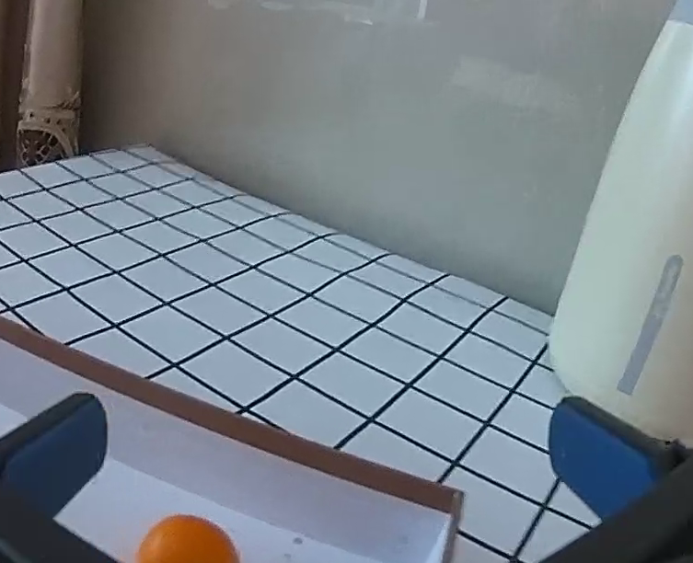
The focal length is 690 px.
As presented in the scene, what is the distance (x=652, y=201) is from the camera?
326 mm

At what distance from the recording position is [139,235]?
0.475 m

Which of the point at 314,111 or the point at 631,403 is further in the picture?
the point at 314,111

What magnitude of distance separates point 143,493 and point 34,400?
6.5cm

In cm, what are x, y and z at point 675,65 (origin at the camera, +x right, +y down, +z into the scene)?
(17.0, -10.9, 31.3)

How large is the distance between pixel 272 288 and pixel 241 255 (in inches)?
1.87

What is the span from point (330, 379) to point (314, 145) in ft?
0.859

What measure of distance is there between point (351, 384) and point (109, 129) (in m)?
0.472

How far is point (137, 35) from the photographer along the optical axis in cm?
64.7

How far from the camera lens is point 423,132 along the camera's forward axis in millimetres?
512

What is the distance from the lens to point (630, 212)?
0.338 m

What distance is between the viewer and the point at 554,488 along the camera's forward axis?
312 mm

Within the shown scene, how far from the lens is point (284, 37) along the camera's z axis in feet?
1.824

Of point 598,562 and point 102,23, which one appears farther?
point 102,23

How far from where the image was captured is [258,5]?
0.561 meters

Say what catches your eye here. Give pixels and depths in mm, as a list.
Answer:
- round orange fruit (187, 556): 202 mm

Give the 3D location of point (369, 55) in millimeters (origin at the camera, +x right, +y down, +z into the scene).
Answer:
(18, -177, 519)

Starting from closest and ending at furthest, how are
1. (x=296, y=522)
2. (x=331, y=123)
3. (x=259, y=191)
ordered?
(x=296, y=522) < (x=331, y=123) < (x=259, y=191)
